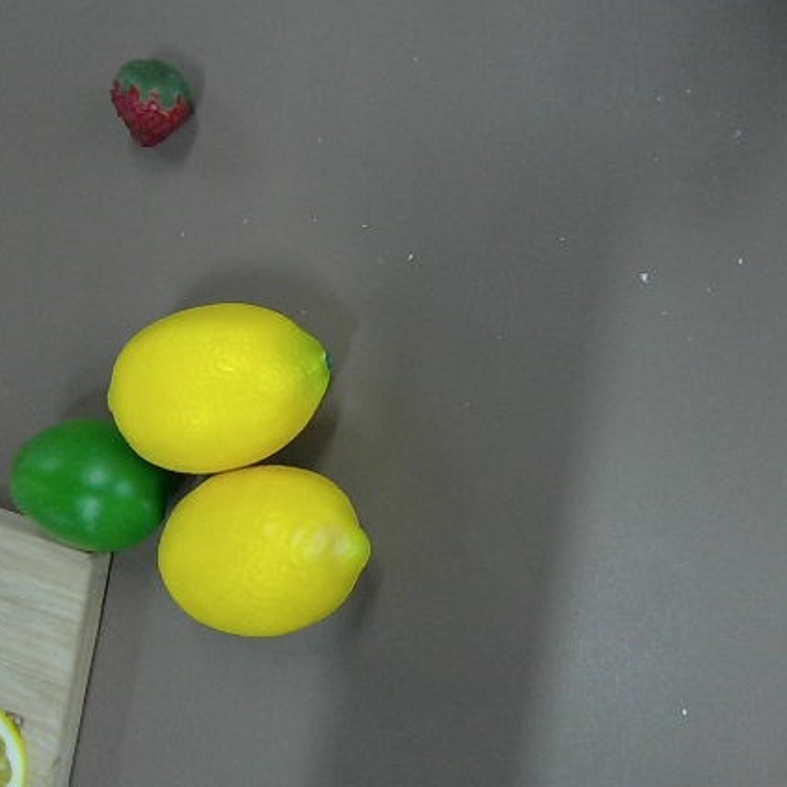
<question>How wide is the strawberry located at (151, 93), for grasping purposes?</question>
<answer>3.0 centimetres</answer>
